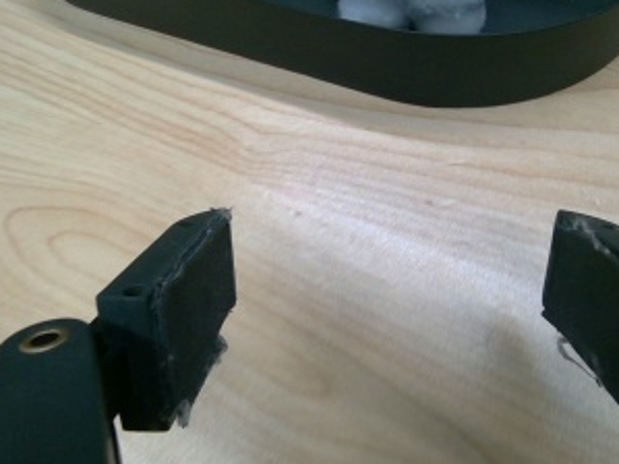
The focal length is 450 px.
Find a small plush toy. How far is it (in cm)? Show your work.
Position in the image: (431, 1)
Endpoints: (340, 3), (483, 3)
Size in pixels = 483 - 340 = 143 px
True size: about 4.9 cm
Depth = focal length * true size / size in pixels = 450 * 4.9 / 143 = 15.4 cm
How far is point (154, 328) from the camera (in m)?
0.07
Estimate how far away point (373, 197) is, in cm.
14.0
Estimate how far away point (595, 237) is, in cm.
8.1
